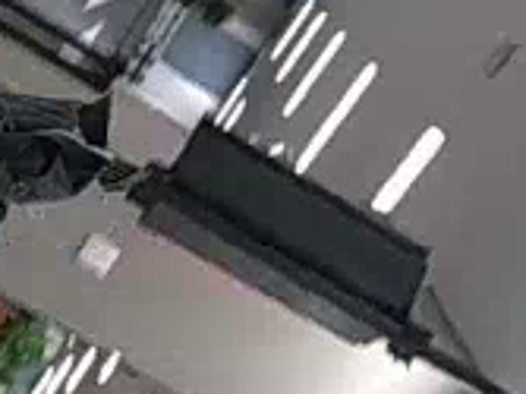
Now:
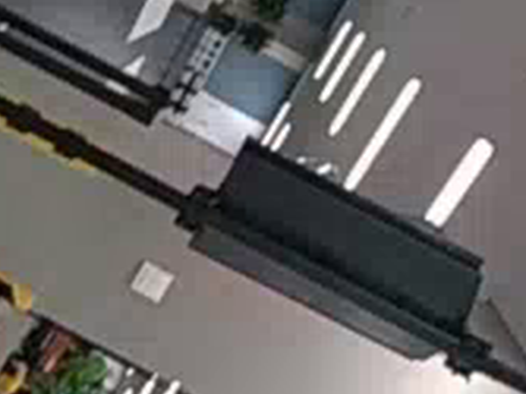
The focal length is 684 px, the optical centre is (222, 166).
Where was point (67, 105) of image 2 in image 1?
[21, 68]
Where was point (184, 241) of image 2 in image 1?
[134, 215]
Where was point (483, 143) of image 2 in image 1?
[435, 131]
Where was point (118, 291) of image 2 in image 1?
[63, 264]
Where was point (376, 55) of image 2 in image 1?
[335, 37]
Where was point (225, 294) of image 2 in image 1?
[172, 271]
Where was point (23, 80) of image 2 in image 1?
out of view
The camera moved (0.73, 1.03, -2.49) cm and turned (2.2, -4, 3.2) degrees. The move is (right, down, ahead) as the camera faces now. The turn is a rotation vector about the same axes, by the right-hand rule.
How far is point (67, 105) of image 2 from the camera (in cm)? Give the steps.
In image 1: (21, 68)
Lens distortion: small
Without the rotation = (21, 68) rotated by (-2.2, 4, -3.2) degrees = (68, 106)
Shift in x = 68 - 67 = 1 px, too small to triangulate
Depth ≈ 260.8 cm
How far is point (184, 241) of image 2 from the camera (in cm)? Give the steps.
In image 1: (134, 215)
Lens distortion: small
Without the rotation = (134, 215) rotated by (-2.2, 4, -3.2) degrees = (186, 245)
Shift in y = 245 - 241 = 4 px, too small to triangulate
Depth ≈ 246.9 cm
